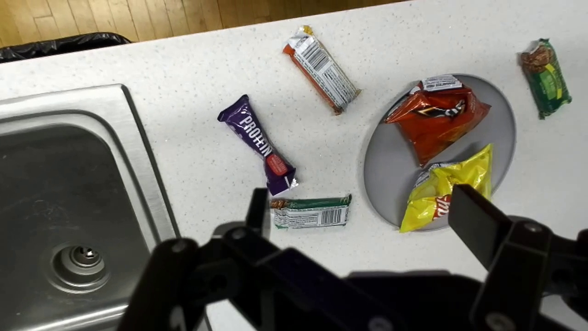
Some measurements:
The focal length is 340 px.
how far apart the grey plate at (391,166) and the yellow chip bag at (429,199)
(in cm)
7.8 centimetres
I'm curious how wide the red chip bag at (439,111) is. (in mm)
104 millimetres
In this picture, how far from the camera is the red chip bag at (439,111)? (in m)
0.437 metres
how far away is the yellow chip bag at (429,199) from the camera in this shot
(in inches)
20.6 inches
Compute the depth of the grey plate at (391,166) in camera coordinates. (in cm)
53.0 centimetres
